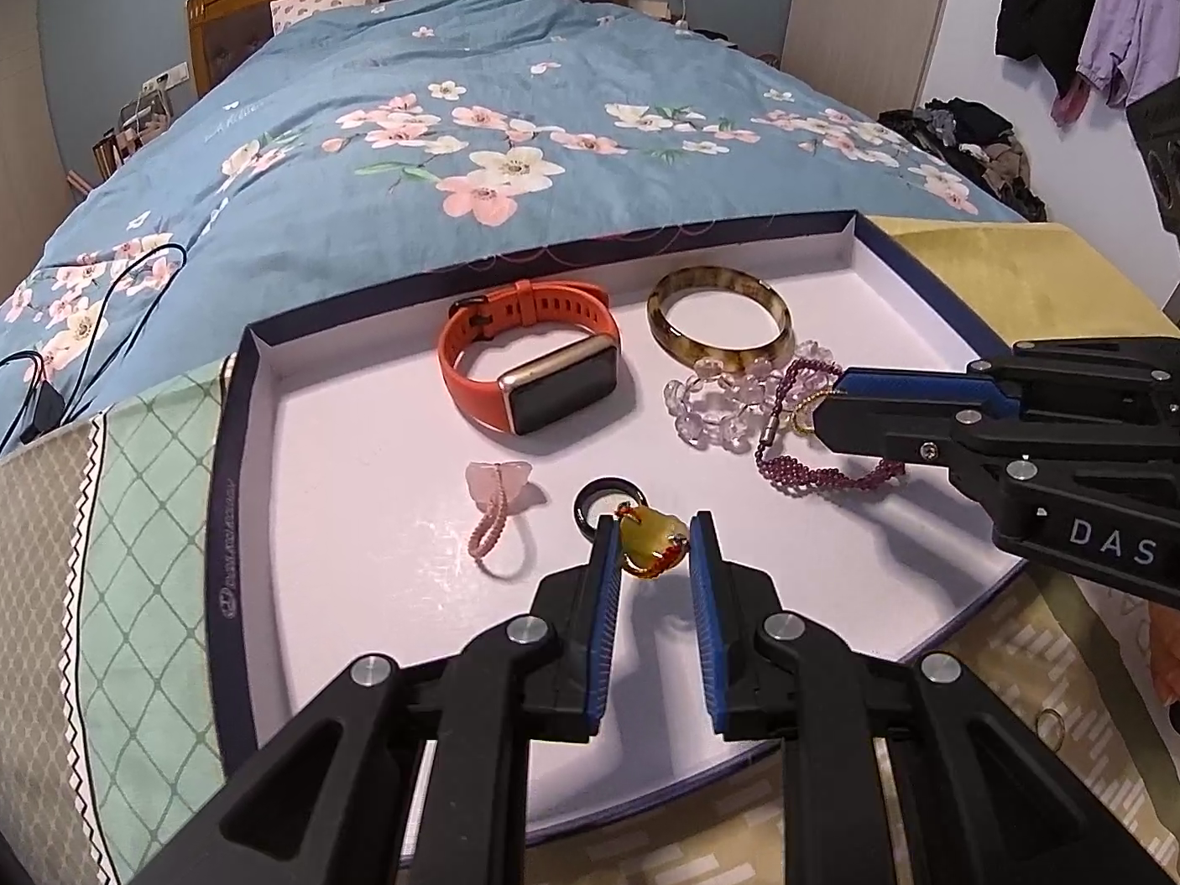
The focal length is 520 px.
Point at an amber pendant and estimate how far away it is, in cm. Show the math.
Location: (651, 539)
Opposite edges: (649, 506), (659, 576)
Apparent span = sqrt((659 - 649)^2 + (576 - 506)^2) = 71 px
Actual span ≈ 1.8 cm
Distance = focal length * actual span / apparent span = 520 * 1.8 / 71 = 13.2 cm
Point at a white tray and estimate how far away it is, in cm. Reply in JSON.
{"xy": [336, 445], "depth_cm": 15.9}
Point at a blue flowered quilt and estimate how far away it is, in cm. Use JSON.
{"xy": [479, 135], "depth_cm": 49.4}
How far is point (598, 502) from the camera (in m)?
0.157
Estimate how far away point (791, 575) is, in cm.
14.6
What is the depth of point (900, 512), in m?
0.164
